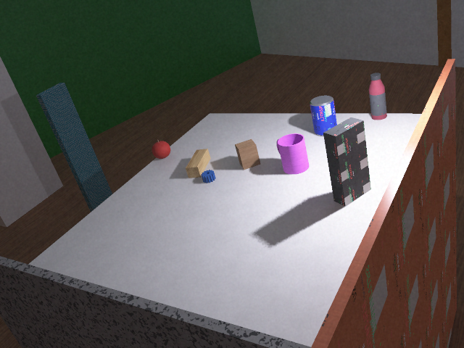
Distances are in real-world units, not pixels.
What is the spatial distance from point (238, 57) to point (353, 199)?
444.2cm

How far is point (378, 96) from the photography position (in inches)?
56.85

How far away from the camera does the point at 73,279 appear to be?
89.2cm

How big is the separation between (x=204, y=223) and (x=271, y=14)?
4.37m

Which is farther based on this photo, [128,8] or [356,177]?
[128,8]

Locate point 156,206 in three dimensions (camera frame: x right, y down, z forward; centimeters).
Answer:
(-22.0, 9.4, 135.0)

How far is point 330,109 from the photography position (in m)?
1.44

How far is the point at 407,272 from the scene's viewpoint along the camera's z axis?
98.7 cm

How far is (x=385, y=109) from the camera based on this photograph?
1472mm

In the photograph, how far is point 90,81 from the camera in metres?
4.31

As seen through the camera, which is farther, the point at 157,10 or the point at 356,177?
the point at 157,10

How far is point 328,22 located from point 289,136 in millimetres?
3620

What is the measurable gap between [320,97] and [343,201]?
1.507 feet

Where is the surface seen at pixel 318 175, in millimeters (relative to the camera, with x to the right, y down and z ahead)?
(239, 5, 1282)

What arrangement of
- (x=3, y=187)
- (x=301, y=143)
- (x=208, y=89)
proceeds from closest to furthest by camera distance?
(x=301, y=143)
(x=3, y=187)
(x=208, y=89)

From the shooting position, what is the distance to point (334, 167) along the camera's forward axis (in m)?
1.09

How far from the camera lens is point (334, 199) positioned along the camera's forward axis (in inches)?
45.51

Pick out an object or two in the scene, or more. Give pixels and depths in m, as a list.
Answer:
- gear (208, 176): 1.383 m
- mug (293, 154): 1.286 m
